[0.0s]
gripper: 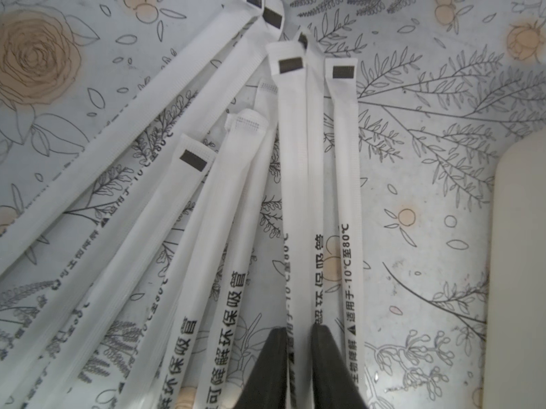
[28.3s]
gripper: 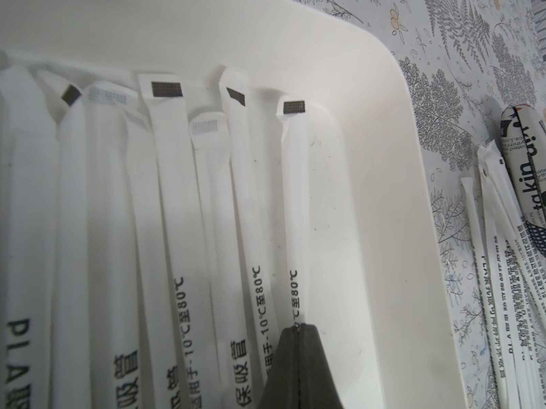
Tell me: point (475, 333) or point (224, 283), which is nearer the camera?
Point (224, 283).
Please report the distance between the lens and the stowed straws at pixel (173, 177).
3.4 inches.
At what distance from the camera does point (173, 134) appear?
3.5 inches.
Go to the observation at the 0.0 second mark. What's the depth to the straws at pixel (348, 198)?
4.0 inches.
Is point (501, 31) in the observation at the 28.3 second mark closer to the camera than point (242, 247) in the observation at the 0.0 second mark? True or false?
False.
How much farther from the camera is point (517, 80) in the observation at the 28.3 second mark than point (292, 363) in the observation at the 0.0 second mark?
8.0 inches.
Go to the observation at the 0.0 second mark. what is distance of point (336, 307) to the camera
4.0 inches.
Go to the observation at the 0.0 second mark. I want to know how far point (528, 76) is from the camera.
4.1 inches.
